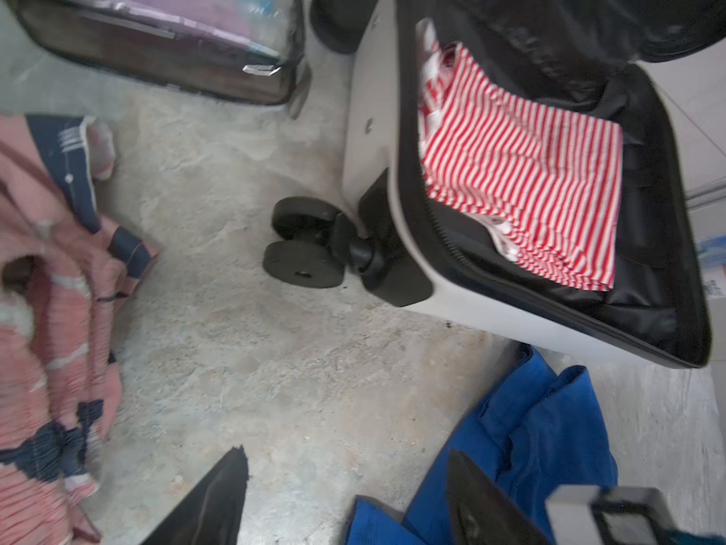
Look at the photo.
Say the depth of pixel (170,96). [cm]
Somewhere near 22.4 centimetres.

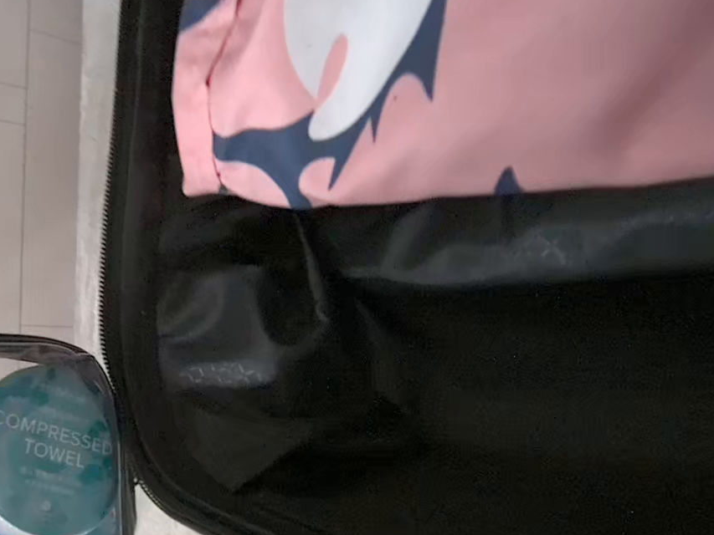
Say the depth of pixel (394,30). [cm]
Somewhere near 16.6 centimetres.

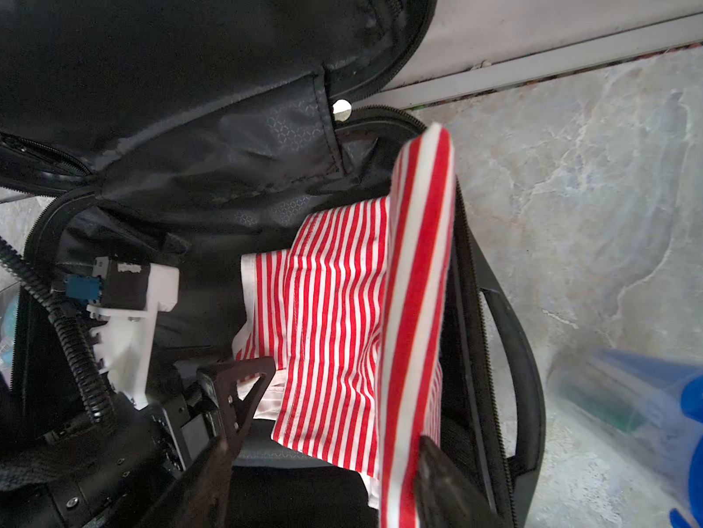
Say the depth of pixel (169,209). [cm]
Somewhere near 25.3 centimetres.

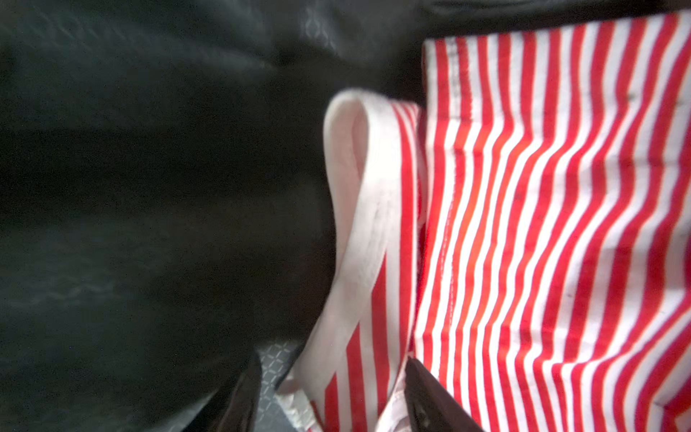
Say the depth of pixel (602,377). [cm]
Somewhere near 11.2 centimetres.

